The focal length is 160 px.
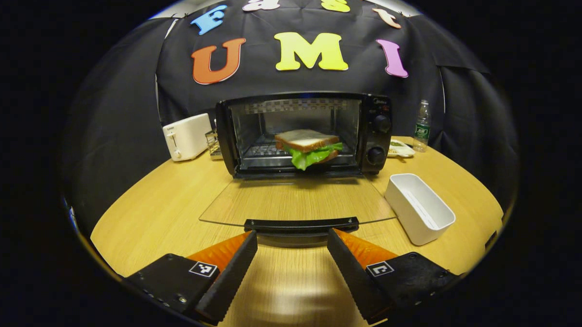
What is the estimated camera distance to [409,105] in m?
0.563

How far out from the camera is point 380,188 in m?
0.261

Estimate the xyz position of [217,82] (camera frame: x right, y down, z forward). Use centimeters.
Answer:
(-32.9, -41.4, 54.4)

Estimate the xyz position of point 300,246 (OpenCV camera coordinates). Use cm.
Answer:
(1.1, 11.8, 16.8)

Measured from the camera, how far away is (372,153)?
0.845ft

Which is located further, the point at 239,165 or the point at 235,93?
the point at 235,93

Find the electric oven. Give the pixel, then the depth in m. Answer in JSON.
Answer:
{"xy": [303, 133], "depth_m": 0.337}

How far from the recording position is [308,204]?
24.3 cm

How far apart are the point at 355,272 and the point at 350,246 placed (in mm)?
35

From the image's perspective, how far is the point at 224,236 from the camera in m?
0.183

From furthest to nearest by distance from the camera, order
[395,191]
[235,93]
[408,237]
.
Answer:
[235,93] > [395,191] > [408,237]

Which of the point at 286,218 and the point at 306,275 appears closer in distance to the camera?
the point at 306,275

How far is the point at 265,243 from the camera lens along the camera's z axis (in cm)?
17.4

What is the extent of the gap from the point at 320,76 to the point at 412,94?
506 mm

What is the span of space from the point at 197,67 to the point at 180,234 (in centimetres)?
79.1

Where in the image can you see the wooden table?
(152, 207)

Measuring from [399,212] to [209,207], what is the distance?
1.046 feet

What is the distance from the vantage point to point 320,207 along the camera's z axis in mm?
232

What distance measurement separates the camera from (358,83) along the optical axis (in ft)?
1.781
